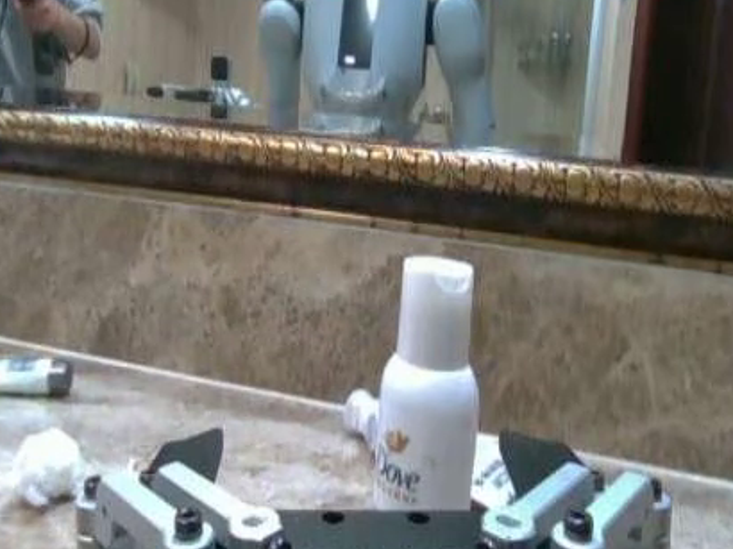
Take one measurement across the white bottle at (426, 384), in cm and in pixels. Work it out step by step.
True size ≈ 3.5 cm
Edge pixels: (384, 381), (476, 388)
Size in the image = √((476 − 384)² + (388 − 381)²) = 92 px
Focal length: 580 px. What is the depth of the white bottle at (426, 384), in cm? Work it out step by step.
Depth = focal length × true size ÷ size in the image = 580 × 3.5 ÷ 92 = 22.1 cm
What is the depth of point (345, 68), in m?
1.318
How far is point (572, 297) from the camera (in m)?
0.464
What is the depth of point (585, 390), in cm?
46.4
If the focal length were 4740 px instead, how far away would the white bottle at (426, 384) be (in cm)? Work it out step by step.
Depth = focal length × true size ÷ size in the image = 4740 × 3.5 ÷ 92 = 180.3 cm
